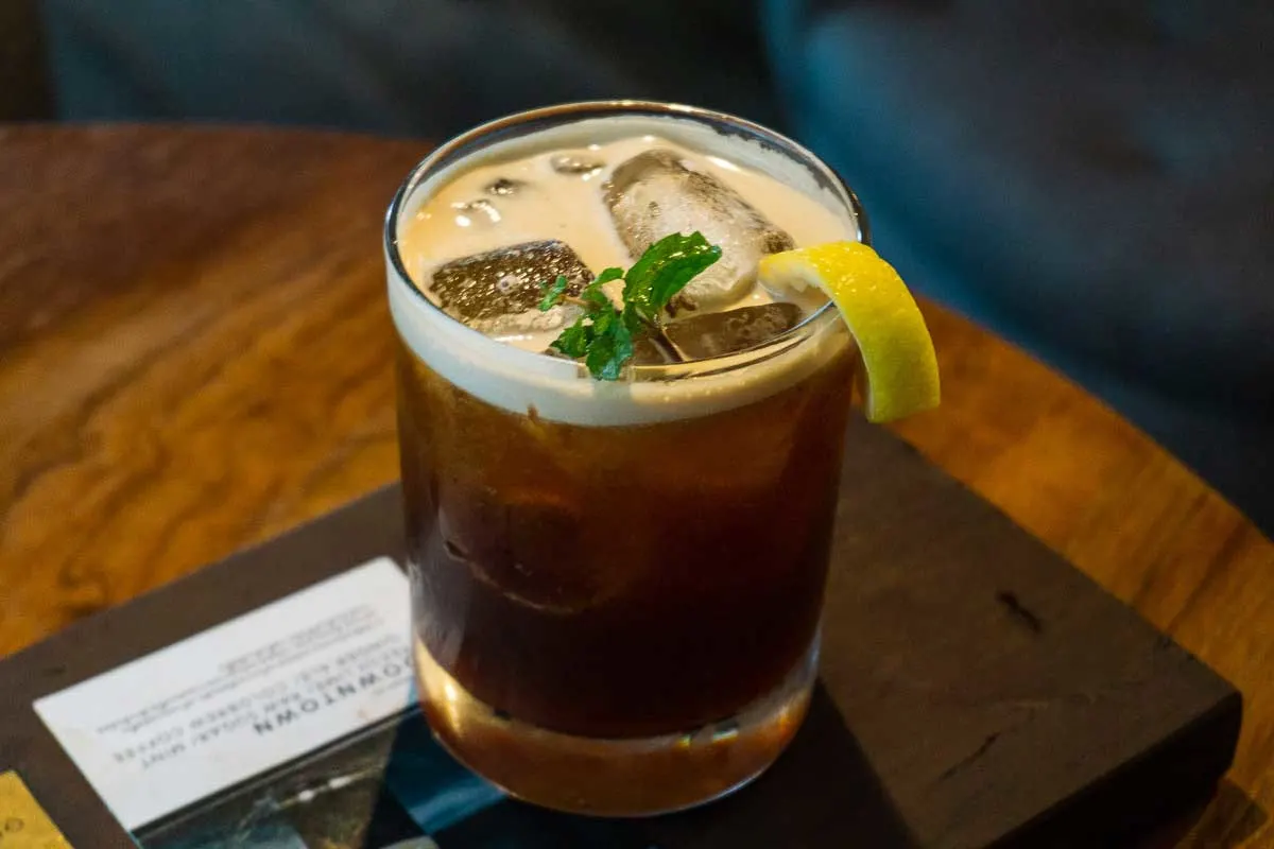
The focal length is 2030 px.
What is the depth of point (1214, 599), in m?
0.446
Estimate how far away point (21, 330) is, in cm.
50.6
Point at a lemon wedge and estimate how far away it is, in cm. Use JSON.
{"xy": [867, 321], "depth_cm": 34.2}
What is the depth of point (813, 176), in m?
0.384
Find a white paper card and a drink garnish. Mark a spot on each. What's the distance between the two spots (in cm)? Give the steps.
White paper card: pixel (241, 695), depth ≈ 41.2 cm
Drink garnish: pixel (637, 300), depth ≈ 34.3 cm
Difference across the image ≈ 11.0 cm
Depth difference = 41.2 - 34.3 = 6.9 cm
Distance = sqrt(difference across the image^2 + depth difference^2) = sqrt(11.0^2 + 6.9^2) = 13.0 cm
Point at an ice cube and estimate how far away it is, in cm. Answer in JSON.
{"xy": [689, 210], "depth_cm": 37.5}
